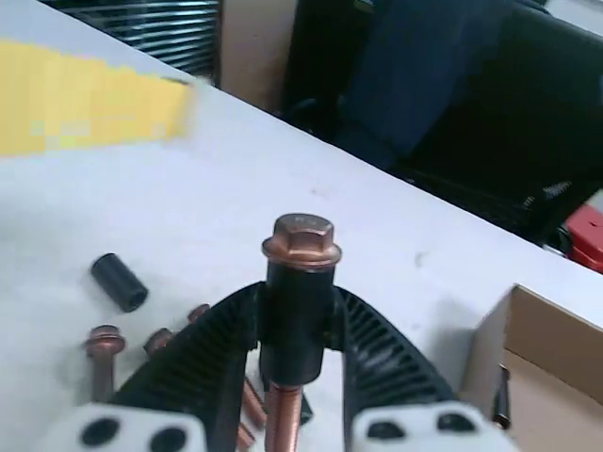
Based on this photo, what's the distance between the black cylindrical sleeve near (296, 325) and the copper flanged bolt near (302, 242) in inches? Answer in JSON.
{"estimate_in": 0.9}

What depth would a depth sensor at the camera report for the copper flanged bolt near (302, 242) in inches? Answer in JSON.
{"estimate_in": 4.4}

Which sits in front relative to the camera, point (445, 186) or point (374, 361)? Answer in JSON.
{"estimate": "point (374, 361)"}

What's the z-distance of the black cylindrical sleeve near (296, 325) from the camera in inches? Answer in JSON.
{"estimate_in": 4.6}

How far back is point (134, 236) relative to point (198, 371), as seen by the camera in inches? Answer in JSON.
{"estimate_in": 7.4}

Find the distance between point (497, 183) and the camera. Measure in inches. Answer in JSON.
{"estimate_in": 19.3}

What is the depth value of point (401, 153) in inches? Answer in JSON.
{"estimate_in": 16.8}

